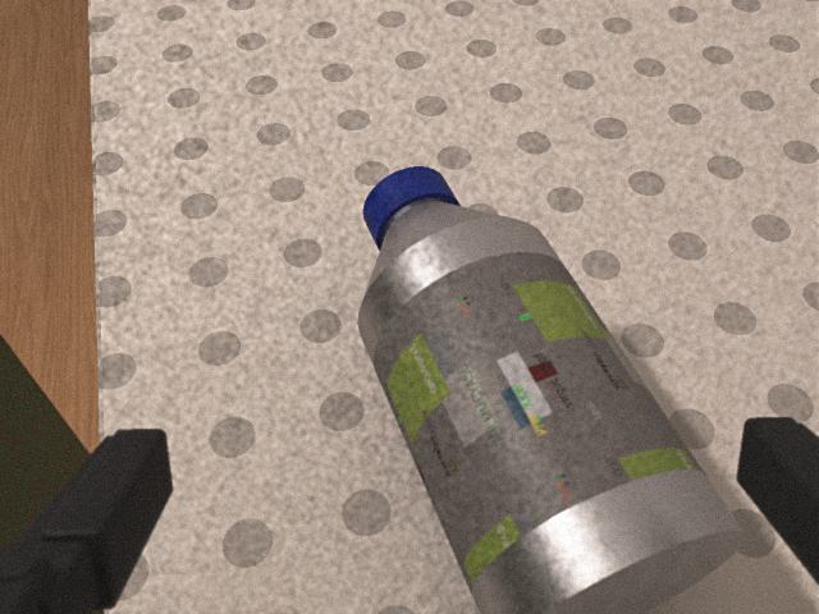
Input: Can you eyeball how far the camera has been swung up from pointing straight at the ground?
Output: About 37°.
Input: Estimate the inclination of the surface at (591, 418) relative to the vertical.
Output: About 83°.
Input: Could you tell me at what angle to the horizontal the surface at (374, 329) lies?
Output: About 71°.
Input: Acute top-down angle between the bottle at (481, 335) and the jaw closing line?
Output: About 70°.
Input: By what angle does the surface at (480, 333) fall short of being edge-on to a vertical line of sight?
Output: About 71°.
